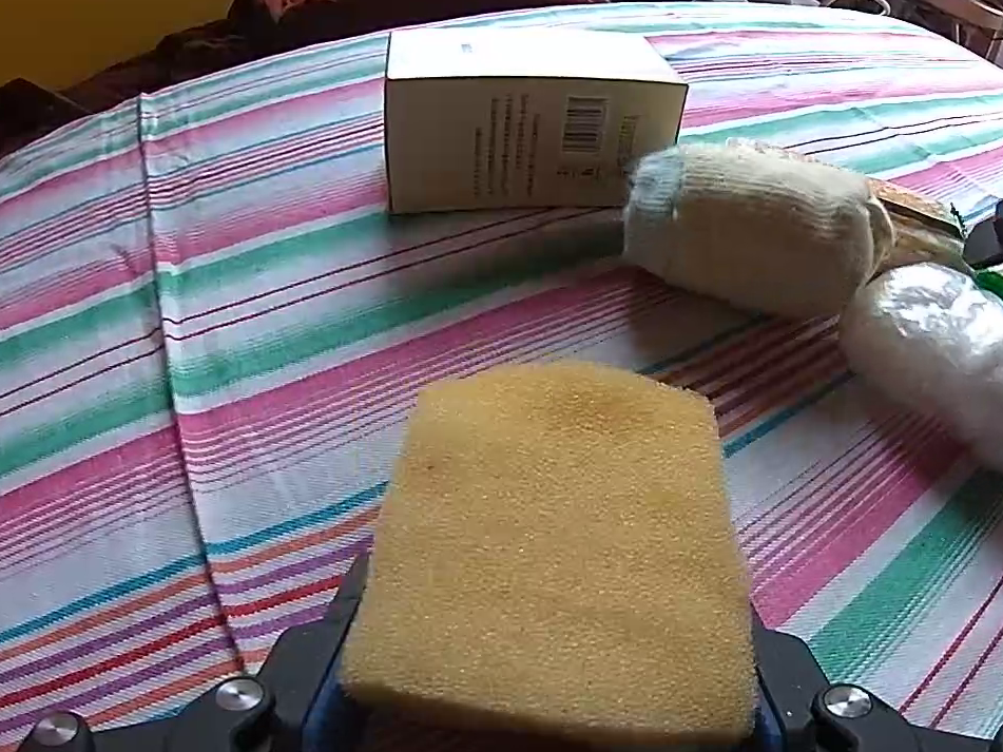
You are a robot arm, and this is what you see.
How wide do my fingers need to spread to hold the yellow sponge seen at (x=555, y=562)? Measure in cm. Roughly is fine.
about 5 cm
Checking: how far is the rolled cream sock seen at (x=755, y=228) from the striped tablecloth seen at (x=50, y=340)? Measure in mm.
about 209 mm
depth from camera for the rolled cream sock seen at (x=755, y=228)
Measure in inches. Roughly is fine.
about 6 in
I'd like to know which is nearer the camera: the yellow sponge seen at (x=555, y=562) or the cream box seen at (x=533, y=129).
the yellow sponge
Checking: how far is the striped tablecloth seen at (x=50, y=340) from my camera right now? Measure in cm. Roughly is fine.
about 16 cm
